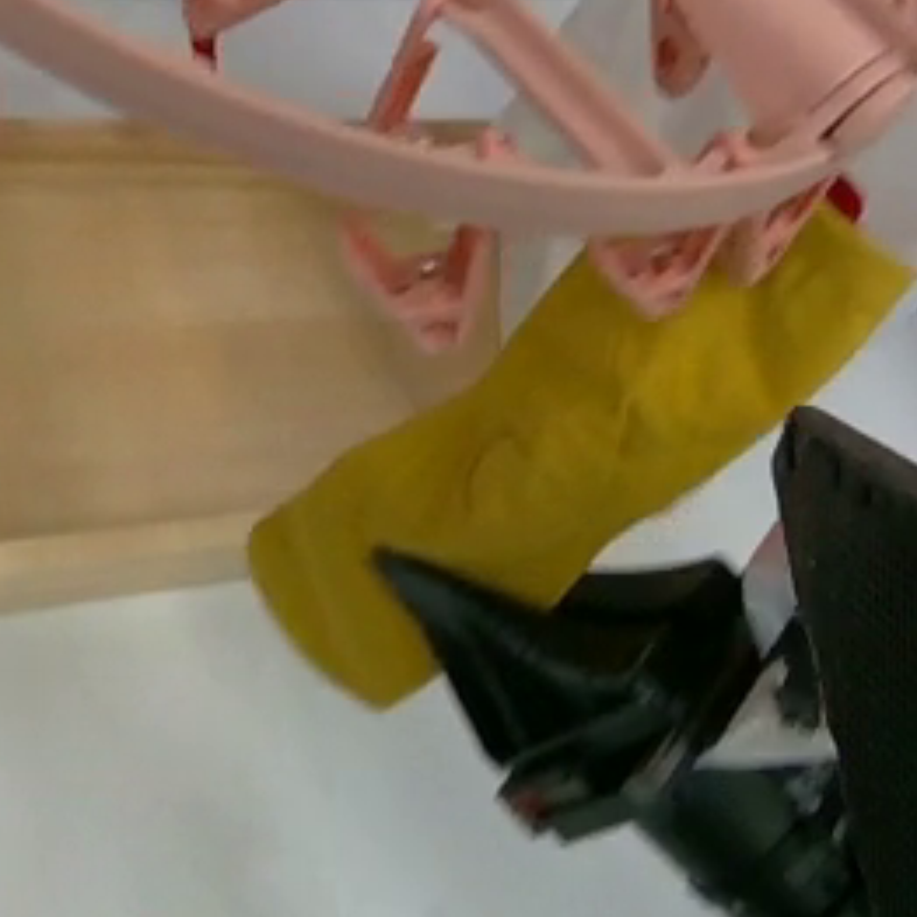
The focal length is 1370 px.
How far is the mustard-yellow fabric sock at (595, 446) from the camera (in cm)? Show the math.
True size ≈ 6.5 cm
Endpoints: (512, 341), (648, 514)
Size in pixels = √((648 − 512)² + (514 − 341)²) = 220 px
Distance from the camera = focal length × true size / size in pixels = 1370 × 6.5 / 220 = 40.5 cm
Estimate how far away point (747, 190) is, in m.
0.300
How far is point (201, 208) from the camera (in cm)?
75.8
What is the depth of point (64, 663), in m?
0.608
